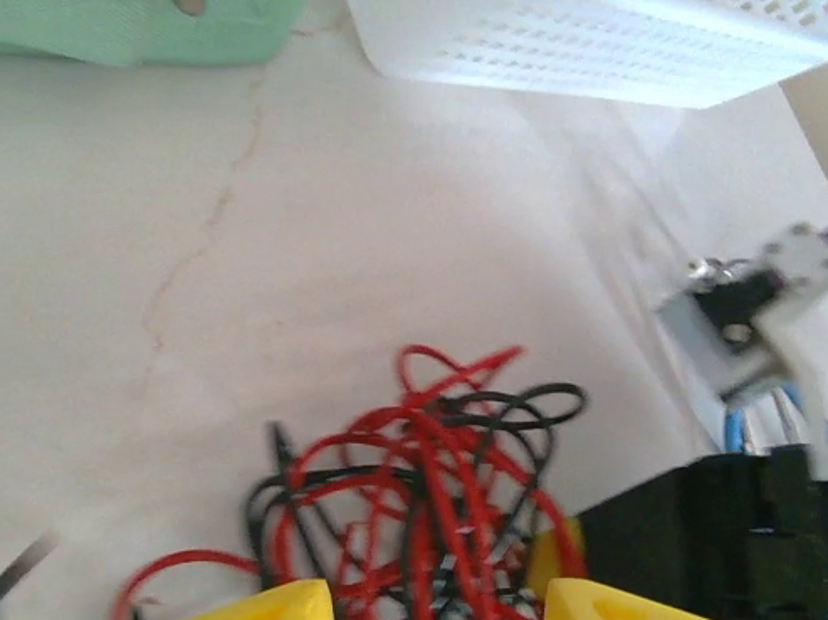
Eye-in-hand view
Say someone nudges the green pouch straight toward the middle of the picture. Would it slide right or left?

right

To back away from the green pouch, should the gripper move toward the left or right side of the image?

right

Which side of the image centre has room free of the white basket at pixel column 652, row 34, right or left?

left

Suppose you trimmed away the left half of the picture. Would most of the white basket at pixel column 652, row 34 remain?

yes

